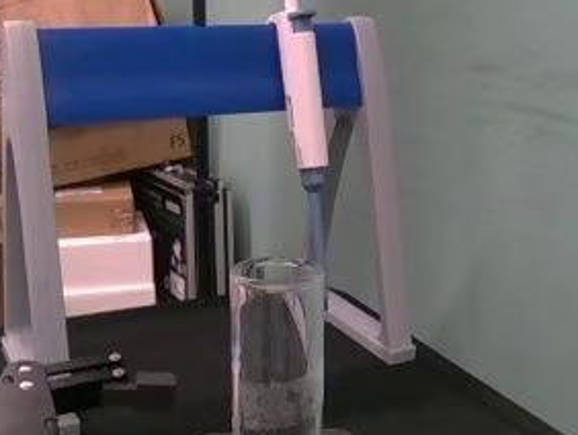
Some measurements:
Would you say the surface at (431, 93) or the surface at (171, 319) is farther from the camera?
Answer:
The surface at (431, 93).
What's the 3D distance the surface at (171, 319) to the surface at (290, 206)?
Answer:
843 millimetres.
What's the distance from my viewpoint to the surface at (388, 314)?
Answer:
672 millimetres.
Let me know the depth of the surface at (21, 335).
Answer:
627 millimetres.
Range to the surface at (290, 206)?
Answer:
1576 millimetres.
